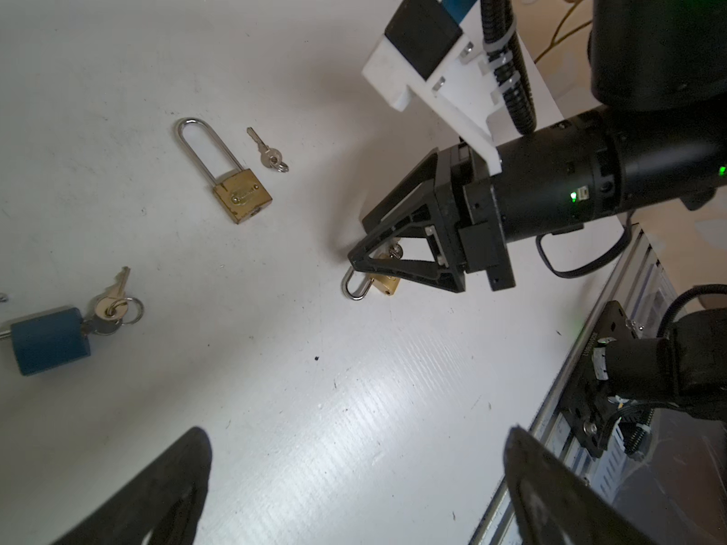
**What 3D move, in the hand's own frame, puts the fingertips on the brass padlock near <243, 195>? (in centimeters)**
left by 7.6cm, up by 3.9cm and forward by 14.6cm

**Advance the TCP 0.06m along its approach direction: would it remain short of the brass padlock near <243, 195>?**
yes

